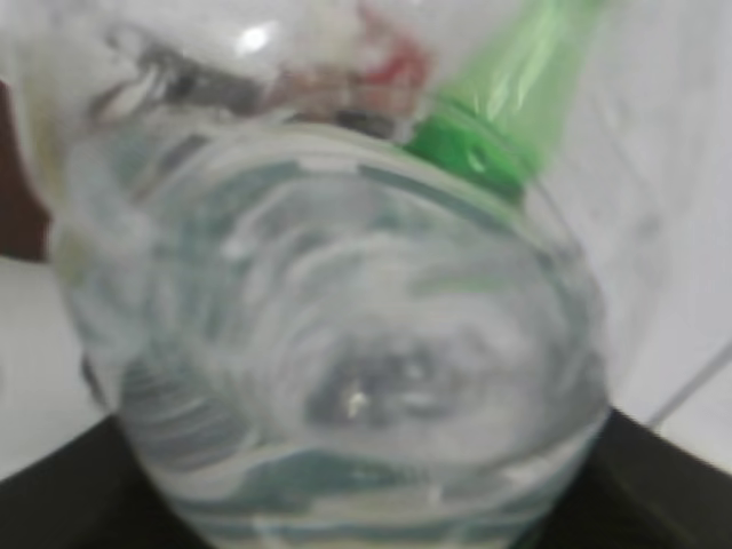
Does the point at [594, 502] lie farther from the camera than the point at [705, 296]? Return a boolean.
=> False
Which one is more in the foreground, the point at [549, 442] or the point at [45, 352]?
=> The point at [549, 442].
Distance from camera: which is greater, the point at [628, 376] or the point at [641, 488]?
=> The point at [628, 376].
From the point at [641, 488], how far is the point at [551, 475]?
=> 1.5cm.
Compute the depth of the point at [551, 475] in camera coordinates.
=> 8.0cm.
